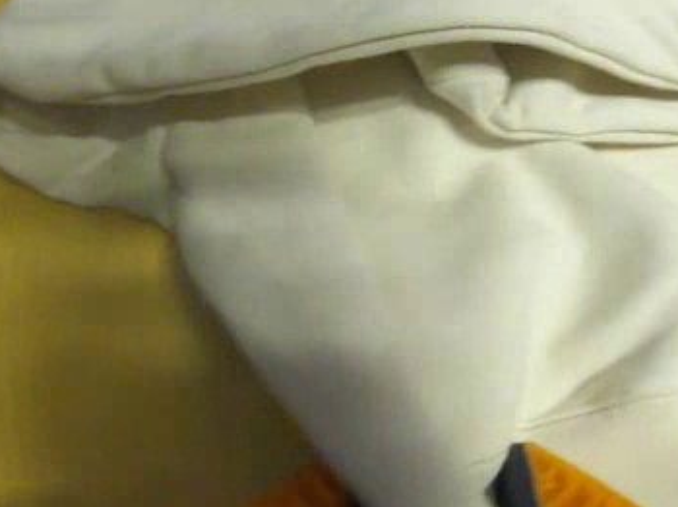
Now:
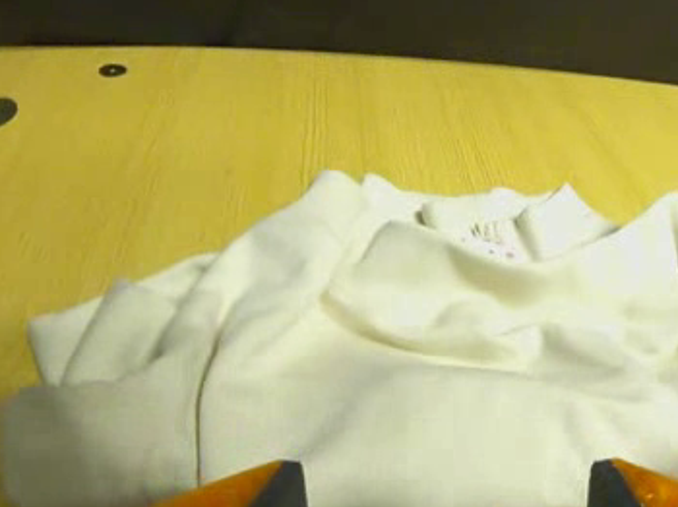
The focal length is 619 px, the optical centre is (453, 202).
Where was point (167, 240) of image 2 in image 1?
out of view
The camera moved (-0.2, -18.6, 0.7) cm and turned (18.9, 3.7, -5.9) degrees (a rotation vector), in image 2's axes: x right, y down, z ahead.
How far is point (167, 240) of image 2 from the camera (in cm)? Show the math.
Same point in image 1: out of view, so can't triangulate
Estimated depth: about 38.6 cm
